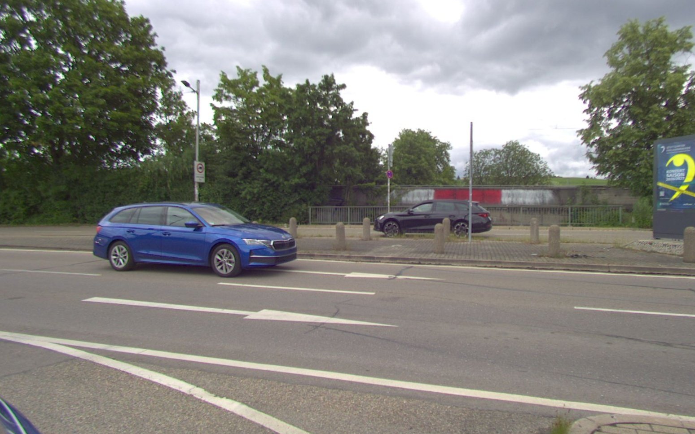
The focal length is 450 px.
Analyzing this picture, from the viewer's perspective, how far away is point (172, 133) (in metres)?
29.6

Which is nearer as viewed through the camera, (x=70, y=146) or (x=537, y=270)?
(x=537, y=270)

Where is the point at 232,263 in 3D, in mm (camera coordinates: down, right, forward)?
(850, -2175, 8716)

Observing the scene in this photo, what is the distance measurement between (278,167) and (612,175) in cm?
1819

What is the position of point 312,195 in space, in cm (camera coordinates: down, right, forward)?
(-125, -210, 2712)

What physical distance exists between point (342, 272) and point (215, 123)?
20540mm

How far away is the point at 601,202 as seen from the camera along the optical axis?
74.1 feet

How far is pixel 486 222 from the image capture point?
1620 cm

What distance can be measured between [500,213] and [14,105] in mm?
28111

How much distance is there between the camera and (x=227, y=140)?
26991 millimetres

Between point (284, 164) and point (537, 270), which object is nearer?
point (537, 270)

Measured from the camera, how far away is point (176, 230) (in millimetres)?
9252

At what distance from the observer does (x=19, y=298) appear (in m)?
7.29

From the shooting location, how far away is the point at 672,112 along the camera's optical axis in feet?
69.4

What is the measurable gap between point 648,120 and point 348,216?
58.5ft

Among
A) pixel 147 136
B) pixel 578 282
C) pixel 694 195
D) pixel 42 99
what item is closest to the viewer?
pixel 578 282

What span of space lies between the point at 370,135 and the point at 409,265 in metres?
21.6

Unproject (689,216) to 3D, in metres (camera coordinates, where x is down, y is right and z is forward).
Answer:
(-0.02, 8.66, 10.85)

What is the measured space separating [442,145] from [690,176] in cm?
4233

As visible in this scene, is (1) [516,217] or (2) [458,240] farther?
(1) [516,217]

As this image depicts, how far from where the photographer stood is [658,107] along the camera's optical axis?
20.0 m

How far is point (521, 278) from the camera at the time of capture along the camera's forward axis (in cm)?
825

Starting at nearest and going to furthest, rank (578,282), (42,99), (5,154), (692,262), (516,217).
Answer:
1. (578,282)
2. (692,262)
3. (516,217)
4. (42,99)
5. (5,154)
